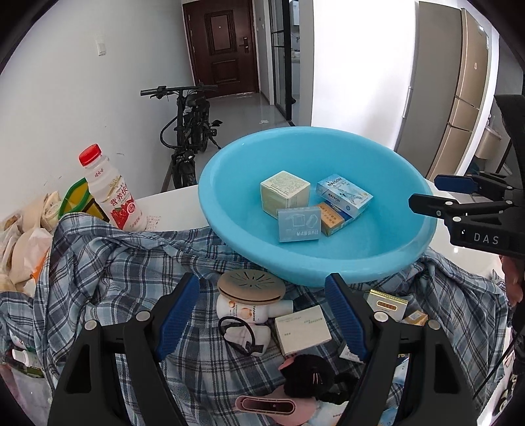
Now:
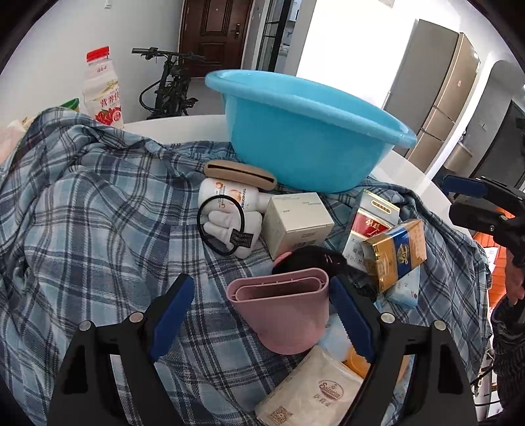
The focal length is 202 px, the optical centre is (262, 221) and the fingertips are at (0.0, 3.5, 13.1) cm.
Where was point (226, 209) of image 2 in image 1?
[240, 325]
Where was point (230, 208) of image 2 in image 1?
[243, 326]
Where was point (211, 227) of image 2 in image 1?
[230, 338]
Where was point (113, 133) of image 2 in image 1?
[130, 241]
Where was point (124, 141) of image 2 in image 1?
[143, 247]
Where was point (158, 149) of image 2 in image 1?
[175, 254]
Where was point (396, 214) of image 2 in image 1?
[402, 308]
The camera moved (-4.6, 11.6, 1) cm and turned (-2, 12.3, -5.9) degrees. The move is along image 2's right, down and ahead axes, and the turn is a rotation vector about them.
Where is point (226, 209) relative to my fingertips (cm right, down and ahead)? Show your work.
In image 1: (240, 325)
Lens distortion: too large to triangulate
Depth ~ 18.4 cm
Right of the camera = (x - centre x) * depth / focal length = (226 - 262) * 18.4 / 202 = -3.3 cm
Down from the camera = (y - centre y) * depth / focal length = (209 - 221) * 18.4 / 202 = -1.1 cm
Offset = (right, down, depth) - fingertips = (-3.3, -1.1, 18.4) - (0.0, 3.5, 13.1) = (-3.3, -4.6, 5.3) cm
Between the fingers? no
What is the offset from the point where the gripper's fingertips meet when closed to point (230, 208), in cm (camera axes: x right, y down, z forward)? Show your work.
In image 1: (243, 326)
Lens distortion: too large to triangulate
Depth ~ 18.4 cm
Right of the camera = (x - centre x) * depth / focal length = (230 - 262) * 18.4 / 202 = -2.9 cm
Down from the camera = (y - centre y) * depth / focal length = (208 - 221) * 18.4 / 202 = -1.2 cm
Offset = (right, down, depth) - fingertips = (-2.9, -1.2, 18.4) - (0.0, 3.5, 13.1) = (-2.9, -4.7, 5.3) cm
Between the fingers? no
